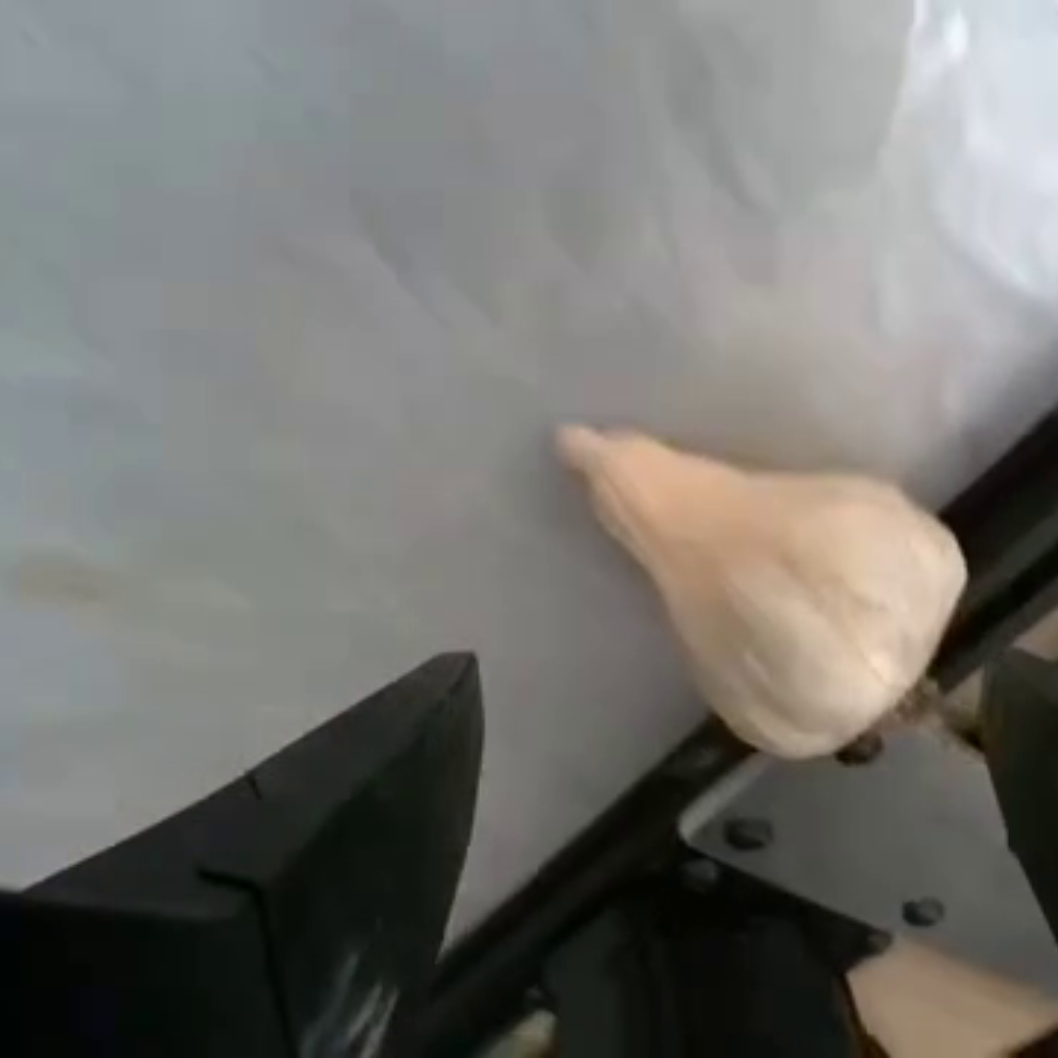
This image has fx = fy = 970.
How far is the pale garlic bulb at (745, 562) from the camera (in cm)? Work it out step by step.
Actual span ~ 3.7 cm
Edges: (665, 610), (880, 482)
Apparent span = sqrt((880 - 665)**2 + (610 - 482)**2) = 250 px
Distance = focal length * actual span / apparent span = 970 * 3.7 / 250 = 14.4 cm
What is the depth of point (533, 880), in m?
0.23
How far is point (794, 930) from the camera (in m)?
0.21
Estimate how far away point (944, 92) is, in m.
0.14
